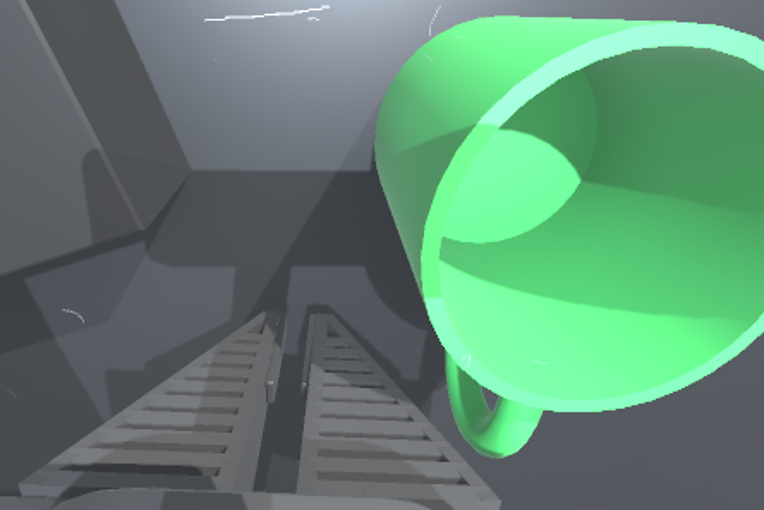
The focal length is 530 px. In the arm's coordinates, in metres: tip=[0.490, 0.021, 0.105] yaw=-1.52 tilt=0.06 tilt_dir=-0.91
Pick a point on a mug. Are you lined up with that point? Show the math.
Mug: pixel (600, 206)
Where the gripper would land: (300, 287)
Gap right in the image: about 0.085 m
Gap up in the image: about 0.040 m
Image right, in the arm's axes = (cos(yaw), sin(yaw)) = (cos(-1.52), sin(-1.52)) = (0.051, -0.999)
Image up, in the arm's axes = (-sin(yaw), cos(yaw)) = (0.999, 0.051)
Move = gap right * image right + gap up * image up = 0.085 * (0.051, -0.999) + 0.040 * (0.999, 0.051) = (0.044, -0.083) m
Target = tip + move = (0.490, 0.021) + (0.044, -0.083) = (0.534, -0.062) m
Length of the move = sqrt(0.044^2 + (-0.083)^2) = 0.094 m
Lined up (within 0.02 m)? 0.094 >= 0.02, so no
